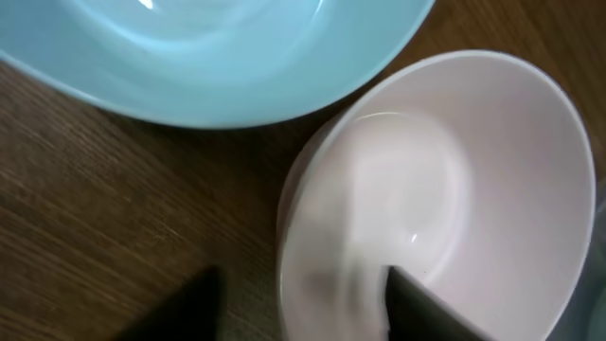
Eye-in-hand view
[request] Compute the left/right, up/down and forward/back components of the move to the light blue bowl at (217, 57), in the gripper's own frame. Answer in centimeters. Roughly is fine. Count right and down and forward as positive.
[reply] -3, -6, +4
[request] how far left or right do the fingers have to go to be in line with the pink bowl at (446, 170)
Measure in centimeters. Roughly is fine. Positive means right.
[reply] +7
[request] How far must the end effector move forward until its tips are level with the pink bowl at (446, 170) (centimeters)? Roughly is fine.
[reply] 5
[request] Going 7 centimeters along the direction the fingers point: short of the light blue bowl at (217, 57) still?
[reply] No
